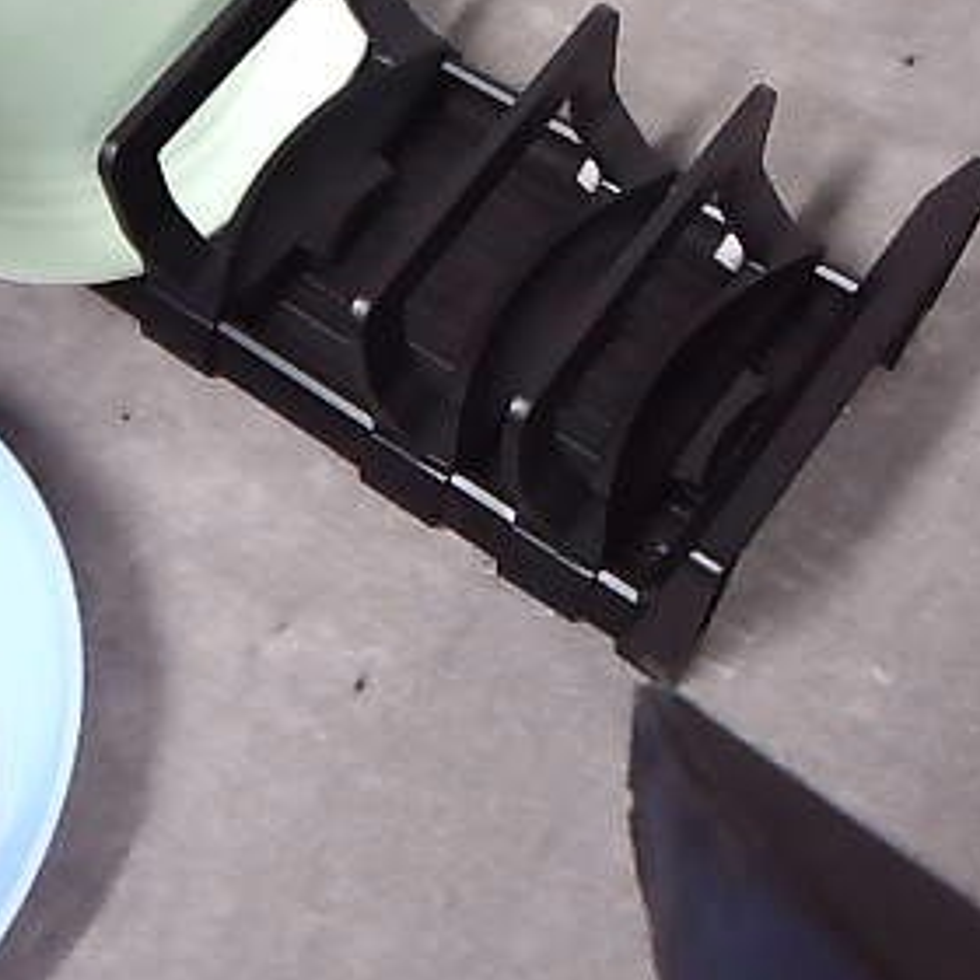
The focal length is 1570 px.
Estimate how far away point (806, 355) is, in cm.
38.2
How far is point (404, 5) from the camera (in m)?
0.44
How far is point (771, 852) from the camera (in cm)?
9.2
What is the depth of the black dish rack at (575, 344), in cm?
36.7
